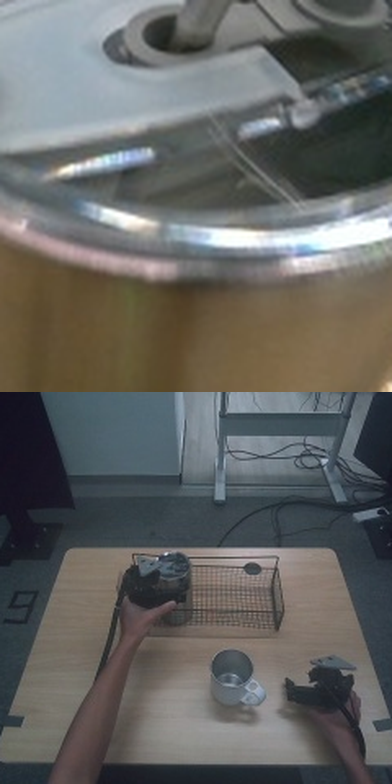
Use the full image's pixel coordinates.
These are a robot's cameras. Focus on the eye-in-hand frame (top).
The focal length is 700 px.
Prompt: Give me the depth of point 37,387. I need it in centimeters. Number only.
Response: 7.6

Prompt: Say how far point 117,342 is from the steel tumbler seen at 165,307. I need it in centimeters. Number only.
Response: 0.8

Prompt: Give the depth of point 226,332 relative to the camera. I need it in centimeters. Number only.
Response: 6.5

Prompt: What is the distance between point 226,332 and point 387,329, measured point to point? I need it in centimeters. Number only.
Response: 2.1

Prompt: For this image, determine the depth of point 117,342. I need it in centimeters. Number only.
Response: 6.7

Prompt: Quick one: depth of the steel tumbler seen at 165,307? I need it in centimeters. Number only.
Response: 6.2

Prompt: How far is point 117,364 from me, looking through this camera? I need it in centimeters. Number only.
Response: 6.9

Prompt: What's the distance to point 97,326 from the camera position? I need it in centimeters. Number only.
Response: 6.5

